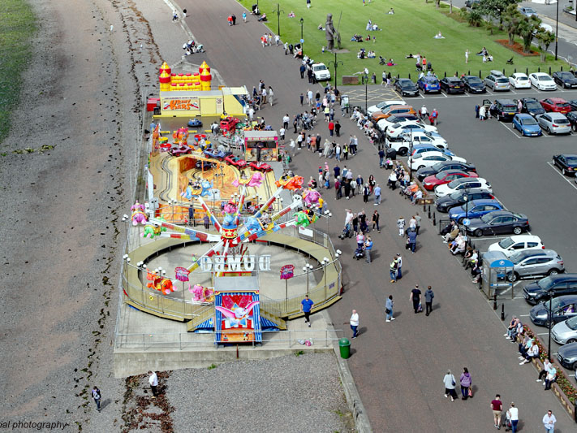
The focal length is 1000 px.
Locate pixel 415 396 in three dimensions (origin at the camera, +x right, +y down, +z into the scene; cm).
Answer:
(569, 806, 4509)

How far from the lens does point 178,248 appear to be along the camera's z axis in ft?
195

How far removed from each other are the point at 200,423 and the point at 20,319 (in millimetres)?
15922

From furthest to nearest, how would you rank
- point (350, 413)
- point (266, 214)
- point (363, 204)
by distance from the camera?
point (363, 204) > point (266, 214) > point (350, 413)

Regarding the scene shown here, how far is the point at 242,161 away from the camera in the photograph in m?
73.2

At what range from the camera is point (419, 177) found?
7116 cm

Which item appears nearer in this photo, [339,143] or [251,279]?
[251,279]

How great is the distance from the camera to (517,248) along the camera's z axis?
58419mm

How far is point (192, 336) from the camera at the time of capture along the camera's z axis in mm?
50079

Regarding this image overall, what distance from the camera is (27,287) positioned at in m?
59.2

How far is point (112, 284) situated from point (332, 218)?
14898mm

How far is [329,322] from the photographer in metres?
51.4

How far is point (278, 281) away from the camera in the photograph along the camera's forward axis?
55.4 m

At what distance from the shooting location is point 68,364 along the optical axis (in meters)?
51.0

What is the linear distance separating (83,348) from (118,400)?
5.86 m

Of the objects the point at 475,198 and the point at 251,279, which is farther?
the point at 475,198

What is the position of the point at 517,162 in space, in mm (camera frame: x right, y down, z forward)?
(17023, -3985, 74676)

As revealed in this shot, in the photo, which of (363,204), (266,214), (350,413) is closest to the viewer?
(350,413)

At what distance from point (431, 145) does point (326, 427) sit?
35.4 meters

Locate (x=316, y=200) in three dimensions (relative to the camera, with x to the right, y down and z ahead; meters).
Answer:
(1.53, -0.88, 54.08)

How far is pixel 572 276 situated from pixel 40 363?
2836cm

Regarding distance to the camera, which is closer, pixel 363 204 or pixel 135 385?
pixel 135 385

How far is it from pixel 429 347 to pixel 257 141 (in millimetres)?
29289
